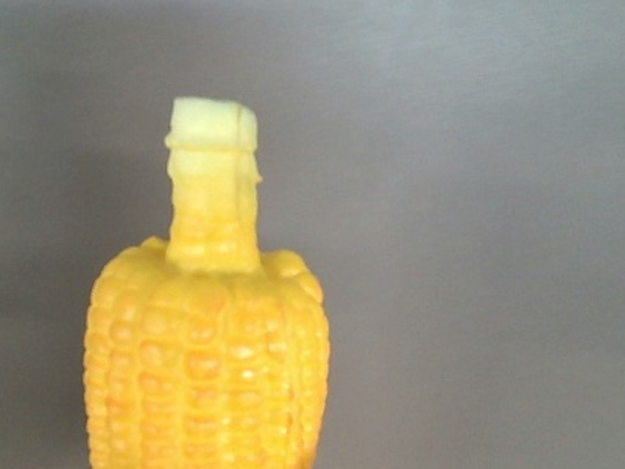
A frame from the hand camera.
<question>How far are the corn located at (208, 409) and the spot at (58, 35) from each other?
(A) 0.136m (B) 0.092m (C) 0.202m</question>
<answer>C</answer>
<question>How far are the spot at (374, 405) and the spot at (243, 463) from each other?
(A) 1.046m (B) 0.480m (C) 2.281m (D) 0.220m</question>
<answer>D</answer>
<question>How far are the spot at (28, 206) and the spot at (206, 187) from each other?
(A) 0.410m (B) 0.187m</question>
<answer>B</answer>
<question>How far are the spot at (315, 236) and the spot at (365, 92) from each other?
(A) 0.041m (B) 0.067m</question>
<answer>B</answer>
